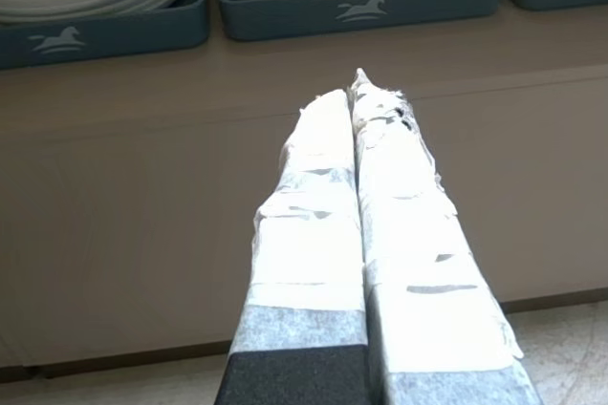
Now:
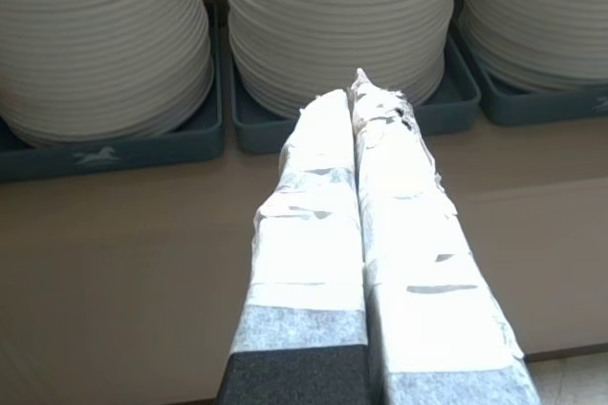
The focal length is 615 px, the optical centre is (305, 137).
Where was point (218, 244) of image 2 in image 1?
[199, 138]
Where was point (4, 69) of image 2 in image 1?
out of view
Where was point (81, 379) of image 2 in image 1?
[50, 317]
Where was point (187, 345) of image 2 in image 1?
[169, 274]
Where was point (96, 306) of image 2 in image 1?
[59, 220]
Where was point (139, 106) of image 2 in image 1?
out of view
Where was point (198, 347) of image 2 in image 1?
[182, 277]
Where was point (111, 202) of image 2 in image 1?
[74, 92]
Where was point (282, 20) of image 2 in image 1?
out of view
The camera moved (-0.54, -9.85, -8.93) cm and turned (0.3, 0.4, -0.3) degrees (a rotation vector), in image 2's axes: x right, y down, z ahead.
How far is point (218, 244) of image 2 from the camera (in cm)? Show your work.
In image 1: (199, 138)
Lens distortion: small
With the camera's turn undone = (199, 138) rotated by (-0.3, -0.4, 0.3) degrees = (195, 141)
Shift in y = 141 − 244 = -103 px
Pixels from centre = 141 − 137 = 4 px
Depth = (focal length × move down − pixels from centre × move ahead) ÷ shift = (615 × (-9.85) − 4 × (-8.93)) ÷ (-103) = (-6057.75 − (-35.72)) ÷ (-103) = -6022.03 ÷ (-103) = 58.5 cm
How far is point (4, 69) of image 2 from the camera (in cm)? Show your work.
In image 1: out of view, so can't triangulate
Estimated depth ≈ 54.7 cm
